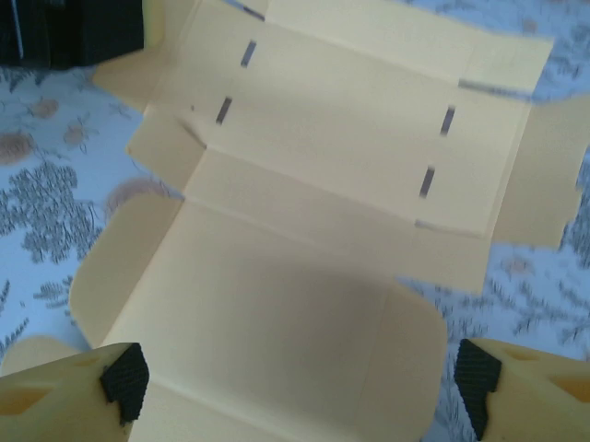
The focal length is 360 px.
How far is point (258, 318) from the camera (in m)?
0.204
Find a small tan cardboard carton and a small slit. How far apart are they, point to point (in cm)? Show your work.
Small tan cardboard carton: pixel (351, 170), depth ~ 23.7 cm
Small slit: pixel (228, 100), depth ~ 24.6 cm
Difference across the image ~ 9.7 cm
Depth difference = 24.6 - 23.7 = 0.9 cm
Distance = sqrt(difference across the image**2 + depth difference**2) = sqrt(9.7**2 + 0.9**2) = 9.7 cm
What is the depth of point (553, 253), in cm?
22.9
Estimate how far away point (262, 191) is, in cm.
23.8
